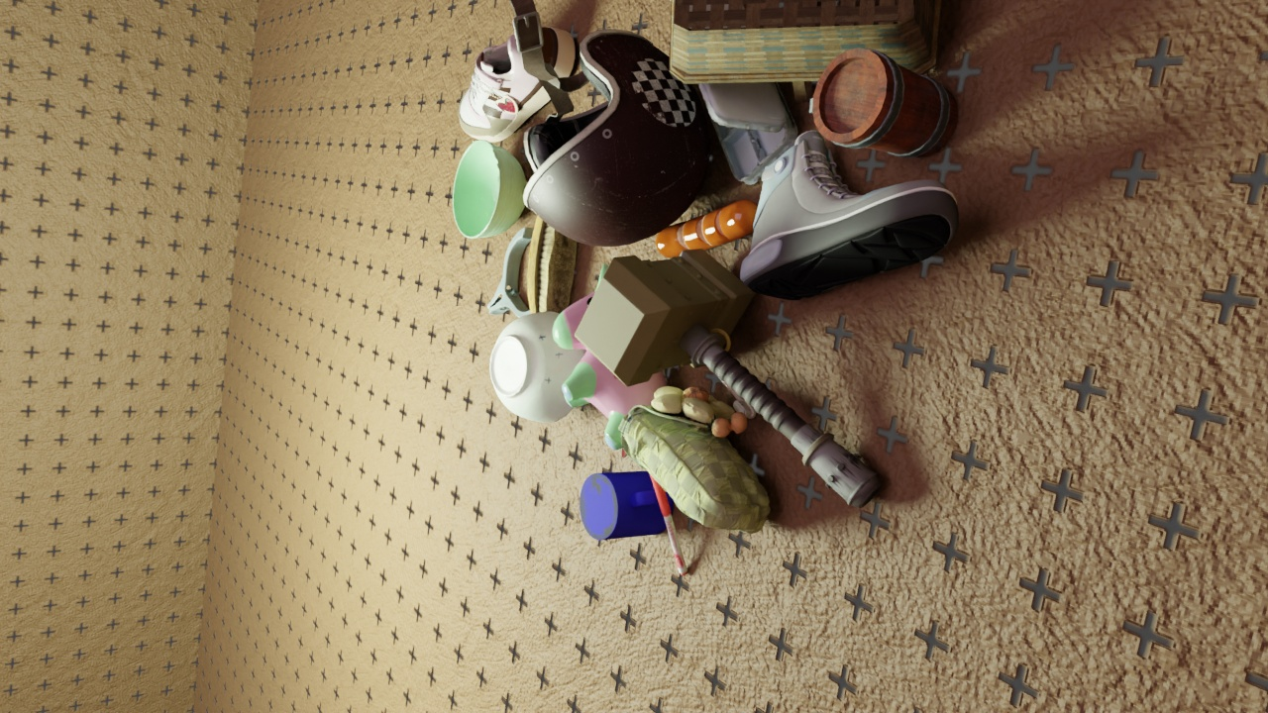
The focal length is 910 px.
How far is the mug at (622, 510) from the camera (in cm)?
109.1
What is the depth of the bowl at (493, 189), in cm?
139.9
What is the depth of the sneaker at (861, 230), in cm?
84.5
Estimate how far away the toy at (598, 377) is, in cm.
109.4
